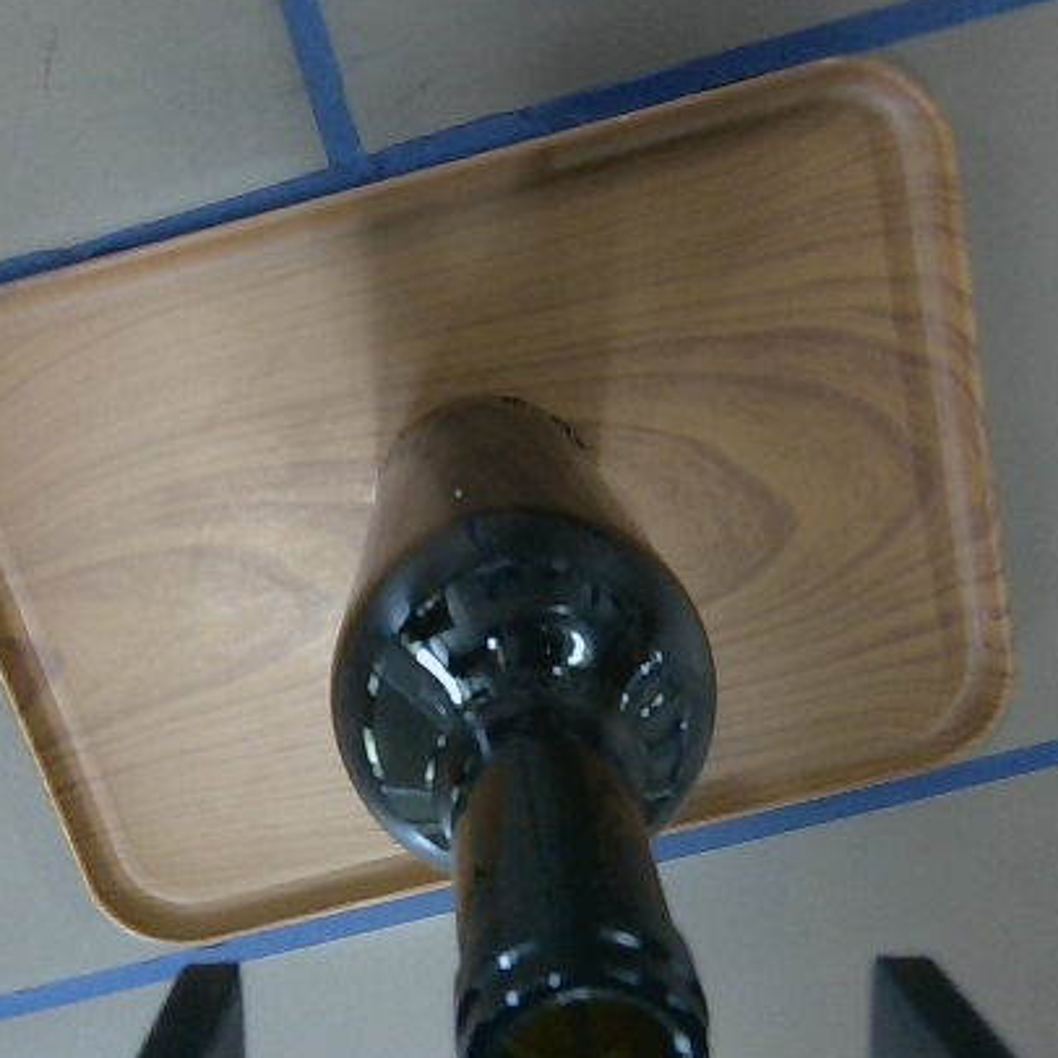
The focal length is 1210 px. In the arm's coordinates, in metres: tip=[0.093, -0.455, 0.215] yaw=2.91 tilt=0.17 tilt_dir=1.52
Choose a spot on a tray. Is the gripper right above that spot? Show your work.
Tray: at (720, 280)
Going straight down, the gripper lands at: (551, 1005)
Gap right in the image ≈ 0.071 m
Gap up in the image ≈ 0.083 m
Image right, in the arm's axes = (cos(yaw), sin(yaw)) = (cos(2.91), sin(2.91)) = (-0.973, 0.230)
Image up, in the arm's axes = (-sin(yaw), cos(yaw)) = (-0.230, -0.973)
Move = gap right · image right + gap up · image up = 0.071 · (-0.973, 0.230) + 0.083 · (-0.230, -0.973) = (-0.088, -0.064) m
Target = tip + move = (0.093, -0.455) + (-0.088, -0.064) = (0.005, -0.519) m
Distance to move = √((-0.088)² + (-0.064)²) = 0.109 m
Lined up (within 0.02 m)? 0.109 ≥ 0.02, so no
